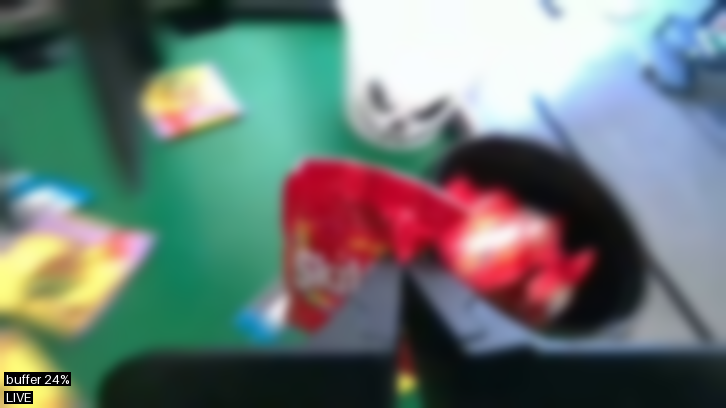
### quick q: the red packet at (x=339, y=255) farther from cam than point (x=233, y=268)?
No

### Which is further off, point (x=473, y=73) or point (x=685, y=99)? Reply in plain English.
Of point (x=473, y=73) and point (x=685, y=99), the one farther from the camera is point (x=685, y=99).

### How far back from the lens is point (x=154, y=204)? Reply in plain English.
In this image, the depth of point (x=154, y=204) is roughly 30 cm.

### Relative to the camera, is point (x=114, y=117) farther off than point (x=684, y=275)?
No

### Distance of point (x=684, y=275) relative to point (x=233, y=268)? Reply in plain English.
As the crow flies, point (x=233, y=268) to point (x=684, y=275) is 193 cm.

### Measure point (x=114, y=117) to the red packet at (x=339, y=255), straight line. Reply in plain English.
The 3D distance between point (x=114, y=117) and the red packet at (x=339, y=255) comes to 10 cm.

